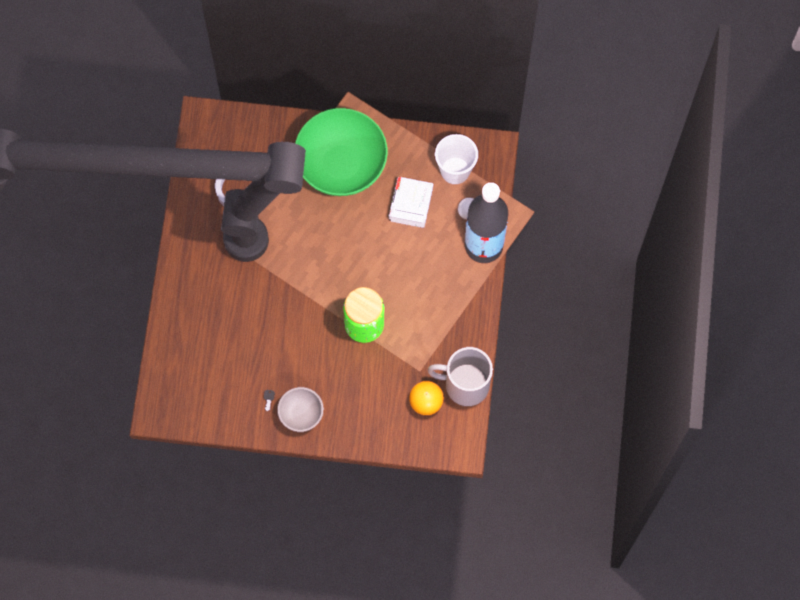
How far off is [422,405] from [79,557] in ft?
3.567

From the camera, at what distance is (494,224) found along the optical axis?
3.831 meters

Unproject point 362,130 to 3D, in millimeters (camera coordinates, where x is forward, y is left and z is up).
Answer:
(4077, 74, 334)

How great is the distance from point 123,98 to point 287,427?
131.9 centimetres

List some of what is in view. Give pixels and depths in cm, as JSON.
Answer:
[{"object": "cup", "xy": [456, 158], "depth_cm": 408.2}, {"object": "bottle", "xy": [486, 226], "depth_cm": 383.3}]

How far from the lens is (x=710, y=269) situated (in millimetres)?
3434

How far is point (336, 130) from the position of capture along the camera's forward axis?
408.6cm

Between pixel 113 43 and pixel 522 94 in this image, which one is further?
pixel 113 43

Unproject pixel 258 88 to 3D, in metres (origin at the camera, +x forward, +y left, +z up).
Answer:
(4.705, 0.322, 0.481)

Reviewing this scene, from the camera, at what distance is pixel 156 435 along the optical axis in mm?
3917

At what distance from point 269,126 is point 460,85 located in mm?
611

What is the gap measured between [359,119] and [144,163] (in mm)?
570

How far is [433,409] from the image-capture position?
3.889 metres

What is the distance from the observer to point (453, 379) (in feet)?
12.952

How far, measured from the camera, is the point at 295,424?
154.25 inches

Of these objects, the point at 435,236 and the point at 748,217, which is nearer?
the point at 435,236

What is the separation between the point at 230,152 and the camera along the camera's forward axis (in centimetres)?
363.5
